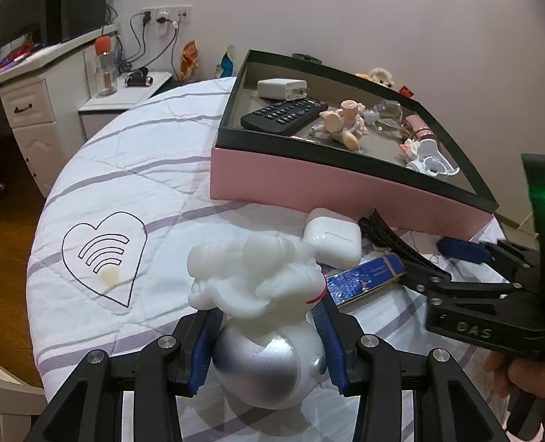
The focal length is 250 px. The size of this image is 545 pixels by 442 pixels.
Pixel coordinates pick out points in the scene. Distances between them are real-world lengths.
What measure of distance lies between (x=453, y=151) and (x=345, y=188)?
0.699 feet

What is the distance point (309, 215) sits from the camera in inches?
6.99

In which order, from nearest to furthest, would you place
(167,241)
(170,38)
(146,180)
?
1. (167,241)
2. (146,180)
3. (170,38)

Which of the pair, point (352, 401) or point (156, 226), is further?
point (156, 226)

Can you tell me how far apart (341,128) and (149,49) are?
1148 millimetres

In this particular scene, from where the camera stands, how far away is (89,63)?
2.071ft

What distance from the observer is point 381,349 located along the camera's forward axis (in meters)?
0.07

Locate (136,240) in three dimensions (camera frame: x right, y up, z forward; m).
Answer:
(-0.085, -0.012, 0.139)

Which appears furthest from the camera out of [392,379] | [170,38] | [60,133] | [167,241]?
[170,38]

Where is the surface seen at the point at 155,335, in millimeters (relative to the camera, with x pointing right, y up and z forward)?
(-61, -59, 109)

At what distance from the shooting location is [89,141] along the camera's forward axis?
0.632ft

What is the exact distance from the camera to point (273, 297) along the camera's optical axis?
0.07 meters

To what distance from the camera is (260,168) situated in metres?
0.16

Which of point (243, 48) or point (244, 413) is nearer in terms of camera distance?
point (244, 413)

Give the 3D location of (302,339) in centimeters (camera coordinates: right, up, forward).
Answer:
(1.1, -4.2, 8.2)

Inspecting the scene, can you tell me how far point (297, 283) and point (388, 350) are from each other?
1.55 inches

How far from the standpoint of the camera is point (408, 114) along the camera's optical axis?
336 mm

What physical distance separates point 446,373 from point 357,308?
0.09 m

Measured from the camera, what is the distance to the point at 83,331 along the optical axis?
97 mm

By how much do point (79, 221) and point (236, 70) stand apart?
3.583ft

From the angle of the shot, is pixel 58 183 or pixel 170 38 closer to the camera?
pixel 58 183

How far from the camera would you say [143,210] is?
15.5 centimetres

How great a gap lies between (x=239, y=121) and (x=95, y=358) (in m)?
0.23
